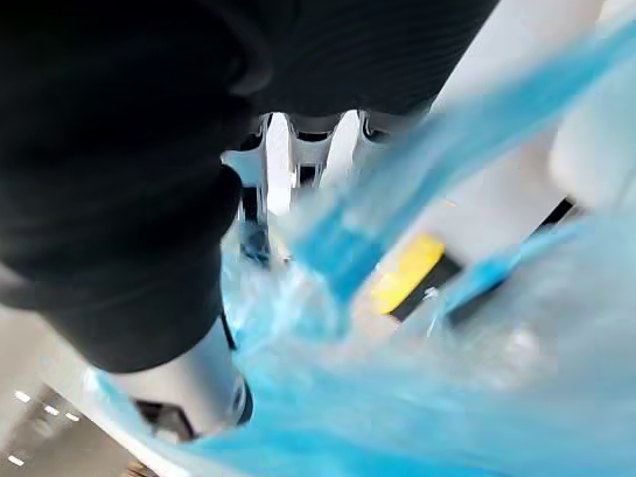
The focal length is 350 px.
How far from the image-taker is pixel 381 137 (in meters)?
0.148

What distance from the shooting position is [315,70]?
0.065m

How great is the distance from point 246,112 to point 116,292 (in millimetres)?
40

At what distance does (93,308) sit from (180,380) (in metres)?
0.030

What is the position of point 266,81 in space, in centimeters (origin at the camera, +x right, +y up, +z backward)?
(-0.9, 2.8, -6.1)

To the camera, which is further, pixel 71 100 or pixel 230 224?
pixel 230 224

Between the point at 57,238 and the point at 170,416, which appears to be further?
the point at 170,416

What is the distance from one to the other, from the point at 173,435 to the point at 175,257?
0.052 m

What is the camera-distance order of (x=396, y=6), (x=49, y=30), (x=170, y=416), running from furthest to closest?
(x=170, y=416)
(x=396, y=6)
(x=49, y=30)

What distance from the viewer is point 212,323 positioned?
0.086m

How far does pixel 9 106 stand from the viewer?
0.034 metres

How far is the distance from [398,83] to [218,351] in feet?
0.254

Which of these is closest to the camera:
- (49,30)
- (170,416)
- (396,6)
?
(49,30)

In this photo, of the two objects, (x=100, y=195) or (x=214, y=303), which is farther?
(x=214, y=303)

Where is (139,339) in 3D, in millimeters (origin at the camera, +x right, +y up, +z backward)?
(-39, -22, -73)

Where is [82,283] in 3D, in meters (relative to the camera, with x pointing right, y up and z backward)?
(-0.040, -0.008, -0.057)

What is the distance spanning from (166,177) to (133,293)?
1.00 inches

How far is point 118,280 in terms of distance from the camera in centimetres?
6.0

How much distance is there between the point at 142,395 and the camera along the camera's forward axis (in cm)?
7.6

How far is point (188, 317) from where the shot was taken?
0.075 metres

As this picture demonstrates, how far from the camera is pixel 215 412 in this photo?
0.088 m

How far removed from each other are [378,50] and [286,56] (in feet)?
0.055

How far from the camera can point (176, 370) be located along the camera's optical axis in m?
0.082
